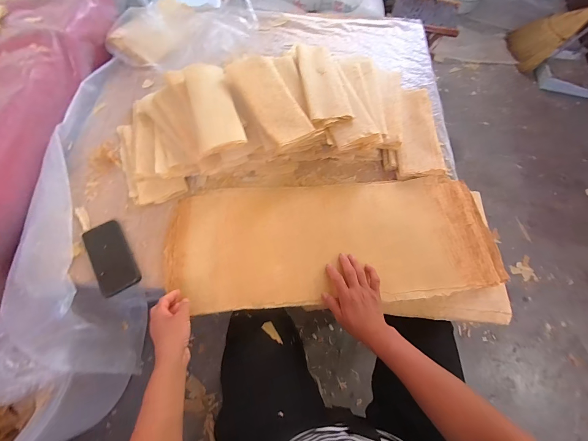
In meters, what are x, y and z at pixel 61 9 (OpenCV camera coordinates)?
(-0.626, -0.566, 0.767)

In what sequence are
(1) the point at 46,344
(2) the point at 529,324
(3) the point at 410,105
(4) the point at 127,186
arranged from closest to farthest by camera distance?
(1) the point at 46,344, (4) the point at 127,186, (3) the point at 410,105, (2) the point at 529,324

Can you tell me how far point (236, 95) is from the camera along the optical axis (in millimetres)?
680

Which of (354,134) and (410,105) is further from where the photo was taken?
(410,105)

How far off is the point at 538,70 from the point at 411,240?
175.9cm

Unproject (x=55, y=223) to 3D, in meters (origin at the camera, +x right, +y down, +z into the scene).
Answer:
(-0.520, 0.006, 0.623)

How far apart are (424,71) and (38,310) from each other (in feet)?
3.854

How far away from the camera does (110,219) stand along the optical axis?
25.70 inches

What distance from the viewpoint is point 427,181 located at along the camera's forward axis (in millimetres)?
696

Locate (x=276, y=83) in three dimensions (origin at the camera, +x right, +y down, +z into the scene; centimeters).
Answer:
(-4.2, -33.4, 69.3)

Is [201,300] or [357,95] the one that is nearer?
[201,300]

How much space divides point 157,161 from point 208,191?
144 mm

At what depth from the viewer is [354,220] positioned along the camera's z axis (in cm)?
66.5

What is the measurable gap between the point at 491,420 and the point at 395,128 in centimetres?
61.1

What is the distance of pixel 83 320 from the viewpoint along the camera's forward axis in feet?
1.987

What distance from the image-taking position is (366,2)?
1613 mm

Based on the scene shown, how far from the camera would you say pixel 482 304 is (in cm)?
60.1

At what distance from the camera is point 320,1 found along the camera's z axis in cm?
158.3

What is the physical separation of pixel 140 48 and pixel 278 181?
0.636 meters

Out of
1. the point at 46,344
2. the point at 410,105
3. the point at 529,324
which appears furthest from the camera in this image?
the point at 529,324

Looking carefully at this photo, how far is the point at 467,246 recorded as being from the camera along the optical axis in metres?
0.637

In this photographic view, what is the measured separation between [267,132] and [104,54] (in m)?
0.612
